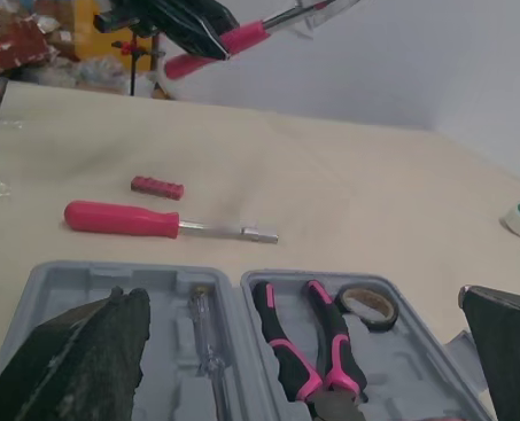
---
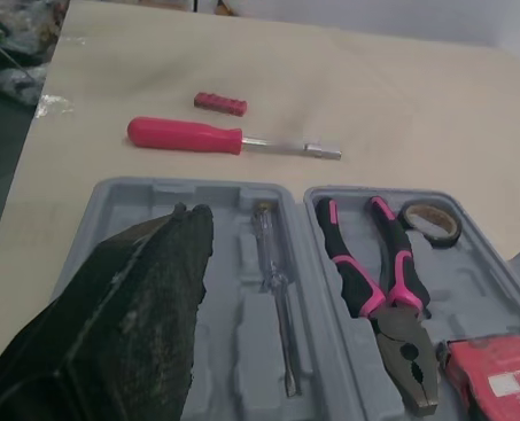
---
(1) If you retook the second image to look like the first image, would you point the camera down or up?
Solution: up
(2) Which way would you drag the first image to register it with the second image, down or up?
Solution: up
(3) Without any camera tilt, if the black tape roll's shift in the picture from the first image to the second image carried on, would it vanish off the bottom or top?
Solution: top
